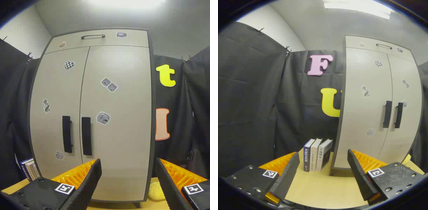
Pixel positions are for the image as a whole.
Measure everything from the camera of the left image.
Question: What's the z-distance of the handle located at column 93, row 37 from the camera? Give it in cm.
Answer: About 47.3 centimeters.

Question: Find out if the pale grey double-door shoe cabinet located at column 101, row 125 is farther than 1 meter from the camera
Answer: No

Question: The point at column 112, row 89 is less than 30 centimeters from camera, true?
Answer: No

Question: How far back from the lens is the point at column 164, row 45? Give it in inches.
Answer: The depth is 40.4 inches.

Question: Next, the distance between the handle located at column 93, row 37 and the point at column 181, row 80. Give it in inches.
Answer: Looks like 37.8 inches.

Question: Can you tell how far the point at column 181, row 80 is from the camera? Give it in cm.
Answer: The camera is 93.2 centimeters from the point at column 181, row 80.

